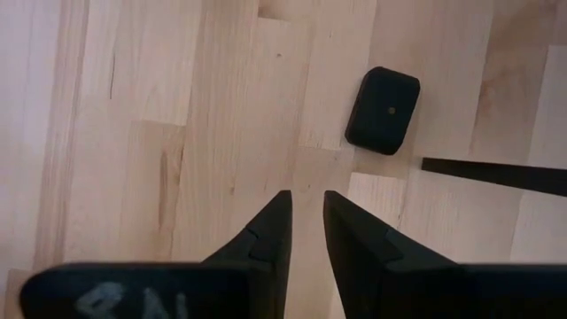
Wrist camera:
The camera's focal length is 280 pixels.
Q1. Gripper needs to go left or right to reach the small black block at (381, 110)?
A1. Right

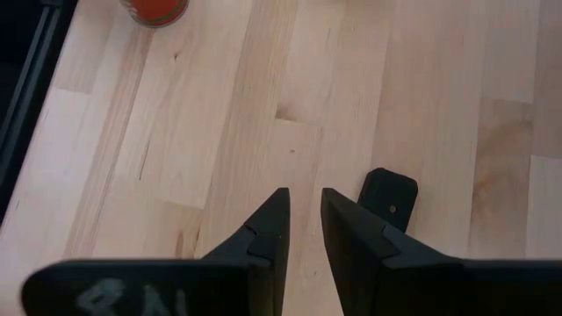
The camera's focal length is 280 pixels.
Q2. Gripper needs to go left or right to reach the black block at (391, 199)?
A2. Right

